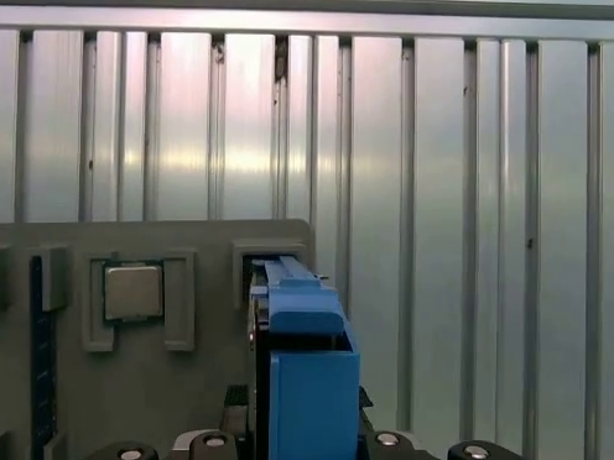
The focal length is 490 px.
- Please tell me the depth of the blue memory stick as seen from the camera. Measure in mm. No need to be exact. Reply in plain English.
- 279 millimetres or so.
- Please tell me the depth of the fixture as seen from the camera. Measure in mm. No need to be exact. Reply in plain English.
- 293 millimetres or so.
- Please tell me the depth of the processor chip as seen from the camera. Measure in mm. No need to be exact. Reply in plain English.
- 286 millimetres or so.
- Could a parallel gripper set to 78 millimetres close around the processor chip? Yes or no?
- Yes.
